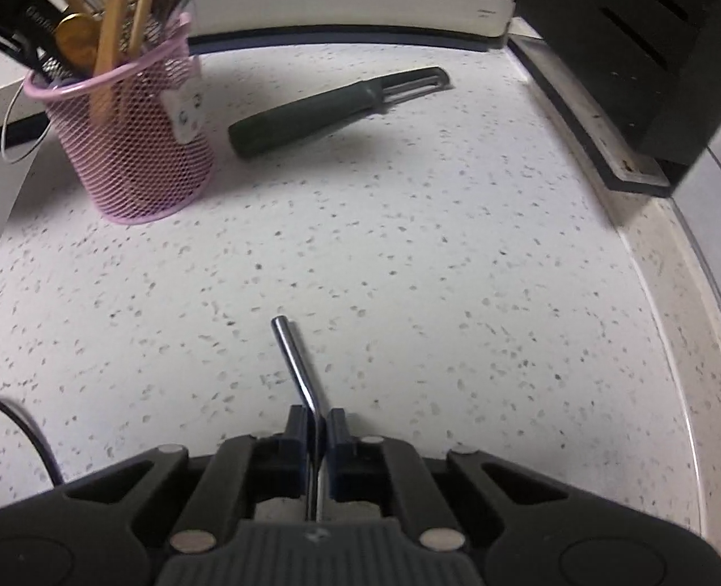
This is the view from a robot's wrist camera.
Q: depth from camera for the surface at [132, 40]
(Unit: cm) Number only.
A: 13.9
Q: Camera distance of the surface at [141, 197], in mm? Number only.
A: 201
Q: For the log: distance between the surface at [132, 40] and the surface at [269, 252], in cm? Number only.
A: 12.4
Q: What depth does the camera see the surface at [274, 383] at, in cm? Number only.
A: 17.6
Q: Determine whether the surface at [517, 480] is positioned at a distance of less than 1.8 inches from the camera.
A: no
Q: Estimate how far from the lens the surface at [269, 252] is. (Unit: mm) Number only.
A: 209
